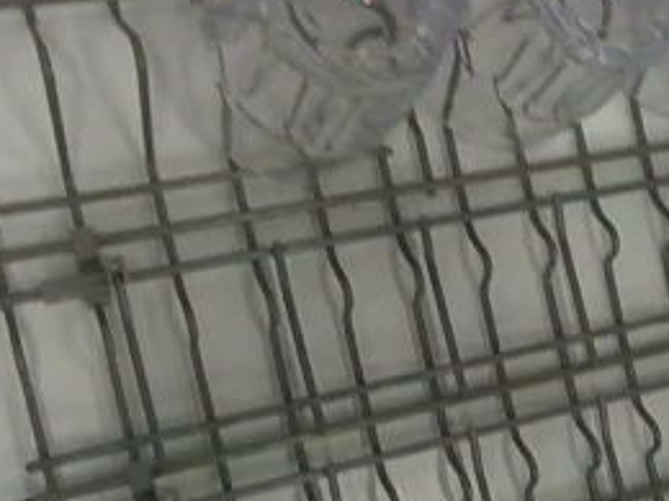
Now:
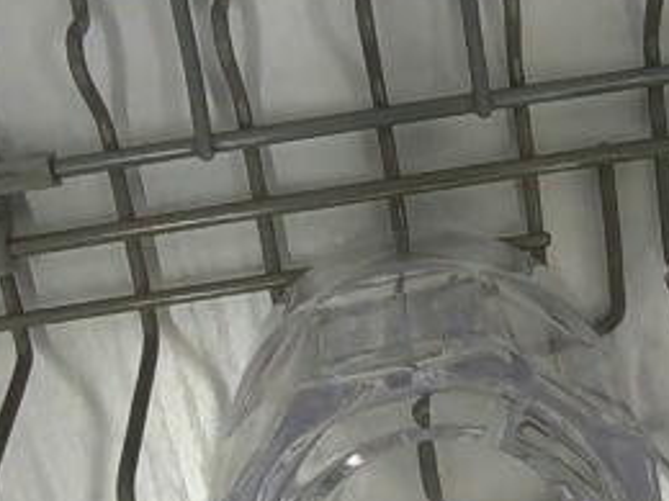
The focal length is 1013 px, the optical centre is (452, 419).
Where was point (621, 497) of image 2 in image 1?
out of view
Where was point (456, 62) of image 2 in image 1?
out of view
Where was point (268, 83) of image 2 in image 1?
out of view
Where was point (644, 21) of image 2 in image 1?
out of view
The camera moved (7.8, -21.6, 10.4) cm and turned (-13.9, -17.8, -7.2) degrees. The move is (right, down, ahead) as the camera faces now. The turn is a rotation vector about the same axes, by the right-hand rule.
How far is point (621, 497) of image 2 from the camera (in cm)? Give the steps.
Match in image 1: out of view, so can't triangulate
Depth by eye ≈ 13.9 cm
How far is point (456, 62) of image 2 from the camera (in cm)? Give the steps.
Match in image 1: out of view, so can't triangulate
Depth by eye ≈ 21.2 cm
